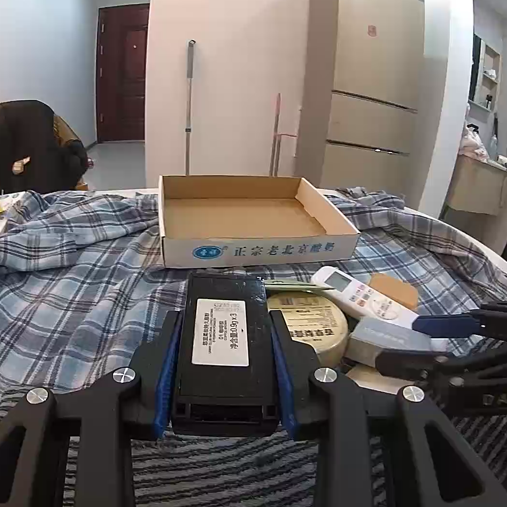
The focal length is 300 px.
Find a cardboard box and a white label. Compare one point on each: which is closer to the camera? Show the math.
Cardboard box: at (214, 219), depth ~ 41.4 cm
White label: at (220, 320), depth ~ 10.7 cm
Depths: 10.7 < 41.4
Answer: white label
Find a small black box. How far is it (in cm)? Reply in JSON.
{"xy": [225, 389], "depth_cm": 8.3}
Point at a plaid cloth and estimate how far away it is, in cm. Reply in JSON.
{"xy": [56, 302], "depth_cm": 25.1}
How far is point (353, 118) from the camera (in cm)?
122.6
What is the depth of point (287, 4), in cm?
130.3
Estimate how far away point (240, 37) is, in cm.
141.2
